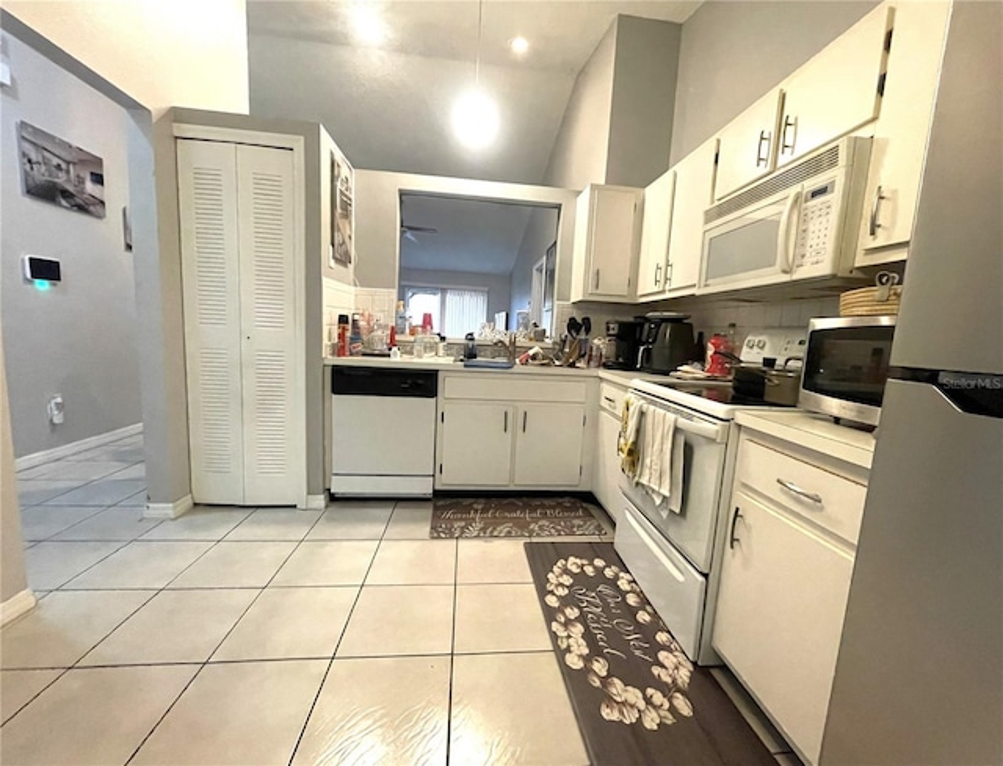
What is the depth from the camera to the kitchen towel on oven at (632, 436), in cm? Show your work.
Edges: (634, 395), (625, 475)
Actual size across the line of sight ≈ 34.8 cm
Apparent size = √((634 - 625)² + (475 - 395)²) = 81 px
Focal length ≈ 420 px
Depth = focal length · actual size / apparent size = 420 · 34.8 / 81 = 180.4 cm
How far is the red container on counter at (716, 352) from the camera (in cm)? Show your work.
Edges: (720, 333), (717, 376)
Actual size across the line of sight ≈ 23.2 cm
Apparent size = √((720 - 717)² + (376 - 333)²) = 43 px
Depth = focal length · actual size / apparent size = 420 · 23.2 / 43 = 226.6 cm
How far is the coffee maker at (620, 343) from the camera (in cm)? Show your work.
Edges: (623, 319), (623, 370)
Actual size across the line of sight ≈ 34.8 cm
Apparent size = 370 - 319 = 51 px
Depth = focal length · actual size / apparent size = 420 · 34.8 / 51 = 286.6 cm
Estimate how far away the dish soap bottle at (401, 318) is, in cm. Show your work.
Edges: (400, 299), (402, 335)
Actual size across the line of sight ≈ 26.3 cm
Apparent size = √((402 - 400)² + (335 - 299)²) = 36 px
Depth = focal length · actual size / apparent size = 420 · 26.3 / 36 = 306.8 cm
